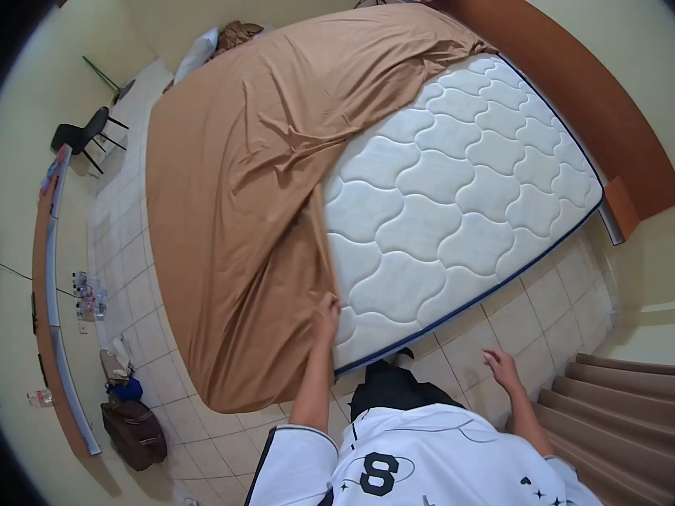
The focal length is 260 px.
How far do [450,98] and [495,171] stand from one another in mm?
379

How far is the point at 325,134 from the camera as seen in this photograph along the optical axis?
846 millimetres

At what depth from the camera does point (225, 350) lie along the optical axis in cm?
74.8

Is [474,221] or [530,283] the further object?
[530,283]

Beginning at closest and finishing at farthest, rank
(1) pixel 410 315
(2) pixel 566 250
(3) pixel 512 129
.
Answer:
(1) pixel 410 315 < (3) pixel 512 129 < (2) pixel 566 250

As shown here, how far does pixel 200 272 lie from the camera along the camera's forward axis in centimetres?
80.7

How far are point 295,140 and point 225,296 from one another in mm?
583

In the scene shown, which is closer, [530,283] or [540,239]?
[540,239]

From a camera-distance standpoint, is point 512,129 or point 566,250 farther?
point 566,250

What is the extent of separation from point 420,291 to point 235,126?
37.10 inches

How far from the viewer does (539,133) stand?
816mm

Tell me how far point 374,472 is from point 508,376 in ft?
1.31

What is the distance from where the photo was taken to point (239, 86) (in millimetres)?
980

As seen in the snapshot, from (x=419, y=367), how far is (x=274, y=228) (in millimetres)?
947

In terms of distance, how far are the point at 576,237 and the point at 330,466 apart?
1858 mm

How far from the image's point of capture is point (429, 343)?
1.18 metres

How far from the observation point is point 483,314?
1.17 m

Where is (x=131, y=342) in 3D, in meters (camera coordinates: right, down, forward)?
(-1.489, 0.612, 1.333)

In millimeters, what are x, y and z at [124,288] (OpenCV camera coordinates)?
(-1609, 247, 1442)

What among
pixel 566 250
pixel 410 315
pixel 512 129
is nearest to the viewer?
pixel 410 315

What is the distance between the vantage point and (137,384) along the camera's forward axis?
1.27 m

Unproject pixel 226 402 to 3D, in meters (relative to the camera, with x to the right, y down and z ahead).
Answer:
(-0.387, 0.495, 0.712)

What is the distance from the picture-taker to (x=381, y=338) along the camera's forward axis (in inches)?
27.90
